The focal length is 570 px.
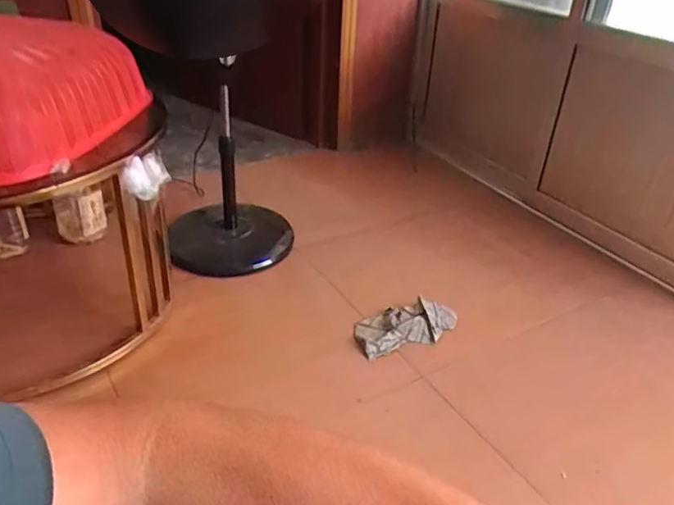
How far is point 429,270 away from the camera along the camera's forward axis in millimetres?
1838

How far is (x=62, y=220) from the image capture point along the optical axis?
1.528 m

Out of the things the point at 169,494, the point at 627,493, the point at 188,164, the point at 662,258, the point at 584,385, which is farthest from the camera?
the point at 188,164

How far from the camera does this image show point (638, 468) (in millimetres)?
1096

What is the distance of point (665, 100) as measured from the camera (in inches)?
58.71

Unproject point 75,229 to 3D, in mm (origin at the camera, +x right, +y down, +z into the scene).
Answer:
(-709, -63, 1536)

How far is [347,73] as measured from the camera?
235.9cm

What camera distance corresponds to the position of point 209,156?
1.906 m

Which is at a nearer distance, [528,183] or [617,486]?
[617,486]

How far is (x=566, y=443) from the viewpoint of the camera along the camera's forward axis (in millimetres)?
1142

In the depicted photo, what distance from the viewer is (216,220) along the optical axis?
69.00 inches

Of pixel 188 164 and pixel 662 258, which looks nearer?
pixel 662 258

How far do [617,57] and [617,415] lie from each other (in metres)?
0.974

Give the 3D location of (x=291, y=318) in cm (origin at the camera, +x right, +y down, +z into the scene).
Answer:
(-10.9, 15.9, 136.5)

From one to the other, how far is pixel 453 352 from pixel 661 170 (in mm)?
808

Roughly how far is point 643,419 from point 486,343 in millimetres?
352

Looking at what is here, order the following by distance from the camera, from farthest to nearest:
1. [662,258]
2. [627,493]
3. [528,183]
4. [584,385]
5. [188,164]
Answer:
[188,164] > [528,183] > [662,258] > [584,385] > [627,493]

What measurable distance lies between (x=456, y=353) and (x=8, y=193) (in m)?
0.960

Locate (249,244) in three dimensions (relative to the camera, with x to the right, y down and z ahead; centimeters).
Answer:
(-25.9, -2.3, 168.4)

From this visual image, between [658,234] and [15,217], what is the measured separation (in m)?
1.710

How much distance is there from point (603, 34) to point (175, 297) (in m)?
1.346

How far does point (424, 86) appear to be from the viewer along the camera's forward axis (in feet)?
8.088

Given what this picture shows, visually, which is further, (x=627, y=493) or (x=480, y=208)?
(x=480, y=208)
